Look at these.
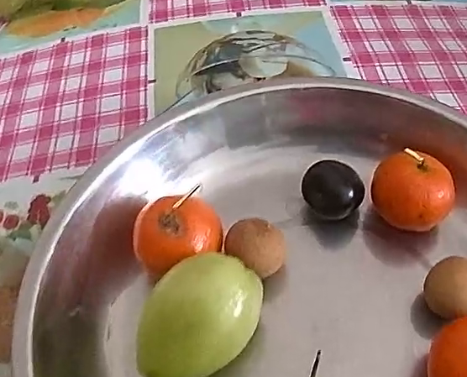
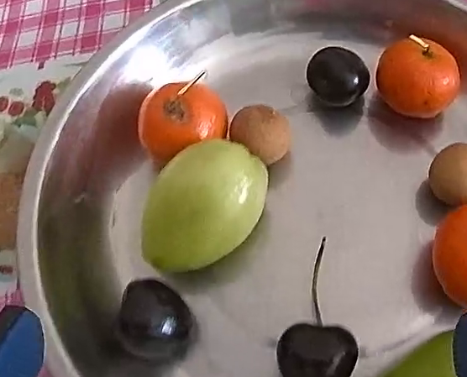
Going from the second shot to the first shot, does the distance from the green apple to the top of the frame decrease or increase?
Increase.

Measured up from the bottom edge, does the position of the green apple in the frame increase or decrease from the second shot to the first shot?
Decrease.

